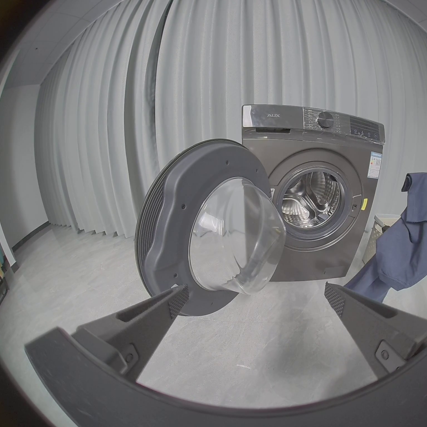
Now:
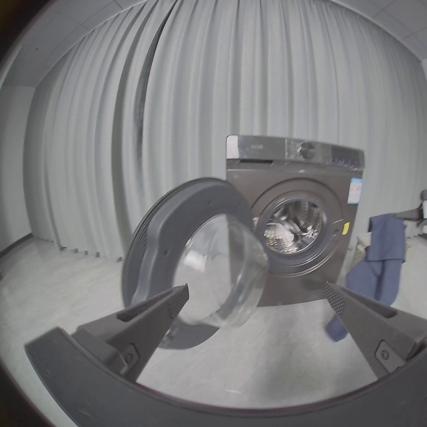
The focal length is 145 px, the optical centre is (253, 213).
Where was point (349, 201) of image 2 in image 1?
[369, 175]
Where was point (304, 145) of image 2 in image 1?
[322, 115]
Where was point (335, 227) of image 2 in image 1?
[354, 202]
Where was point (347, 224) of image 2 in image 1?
[365, 200]
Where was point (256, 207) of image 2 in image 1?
[272, 178]
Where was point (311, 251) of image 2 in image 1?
[328, 226]
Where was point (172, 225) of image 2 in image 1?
[189, 181]
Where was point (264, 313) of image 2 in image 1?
[279, 287]
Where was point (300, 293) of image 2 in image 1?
[314, 269]
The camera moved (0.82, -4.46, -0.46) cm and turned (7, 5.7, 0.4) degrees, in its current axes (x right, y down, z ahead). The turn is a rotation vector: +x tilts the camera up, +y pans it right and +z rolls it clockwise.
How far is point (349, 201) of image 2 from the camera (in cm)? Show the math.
Match in image 1: (369, 175)
Lens distortion: too large to triangulate
Depth: about 56.6 cm
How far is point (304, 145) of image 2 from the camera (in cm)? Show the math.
Match in image 1: (322, 115)
Lens distortion: too large to triangulate
Depth: about 48.0 cm
